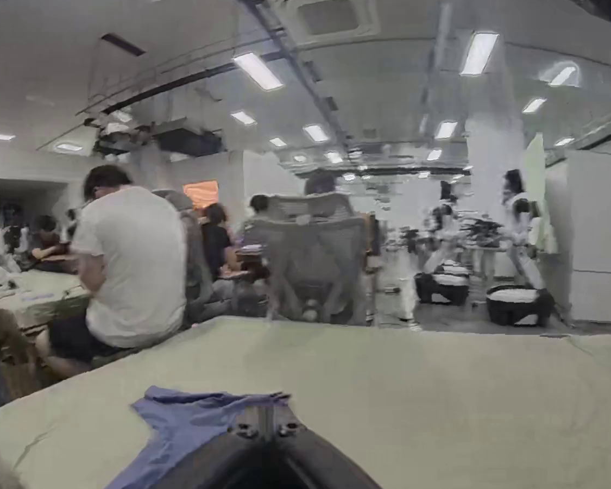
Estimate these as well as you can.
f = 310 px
Taking the surface at <108, 99> as the reference, how far behind it is the surface at <351, 112> in depth? I need it in cm.
Answer: 260
Taking the surface at <317, 332> as the reference, how far behind it is the surface at <393, 139> in depth? I need it in cm.
Answer: 686
Taking the surface at <230, 37> as the reference, how far behind it is the surface at <233, 165> in depth? I need it in cm.
Answer: 235
What's the distance to the surface at <406, 114> from the camera position? I need it in cm.
Answer: 777
Based on this photo, what's the distance between the surface at <108, 99> and the surface at <406, 114>? I need it in cm.
Answer: 739
Measure the surface at <393, 139> to the surface at <233, 165>, straight line. I need it in cm.
Answer: 431
